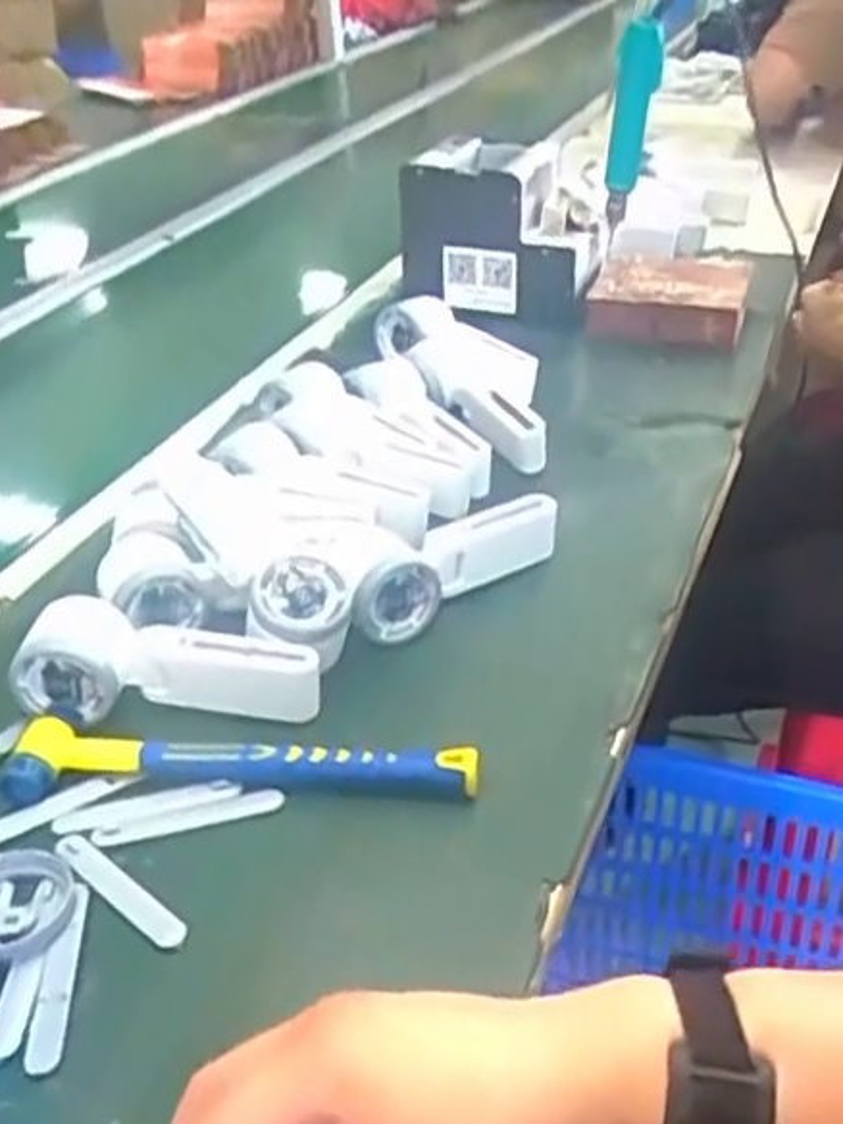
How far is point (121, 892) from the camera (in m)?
0.549
